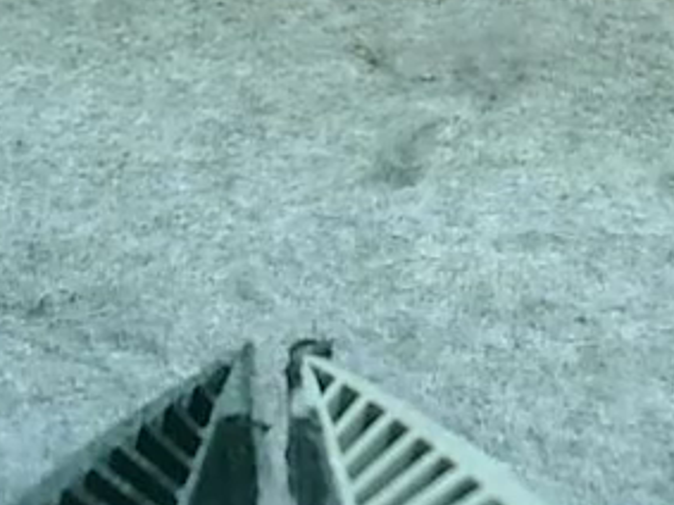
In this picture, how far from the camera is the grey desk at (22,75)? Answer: about 11.5 inches
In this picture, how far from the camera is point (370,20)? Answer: about 12.3 inches
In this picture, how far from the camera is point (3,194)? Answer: about 10.3 inches
